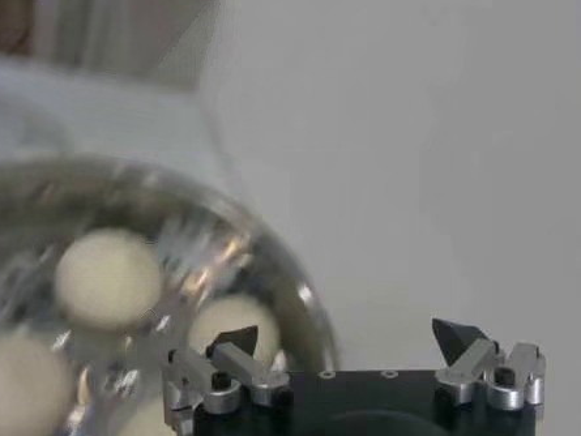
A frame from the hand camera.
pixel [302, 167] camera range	61.4 cm
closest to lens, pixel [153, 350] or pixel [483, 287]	pixel [153, 350]
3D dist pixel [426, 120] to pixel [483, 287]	18.4 cm
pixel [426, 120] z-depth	45.4 cm
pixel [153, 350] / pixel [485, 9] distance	42.5 cm
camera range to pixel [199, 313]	37.1 cm
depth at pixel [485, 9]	40.4 cm
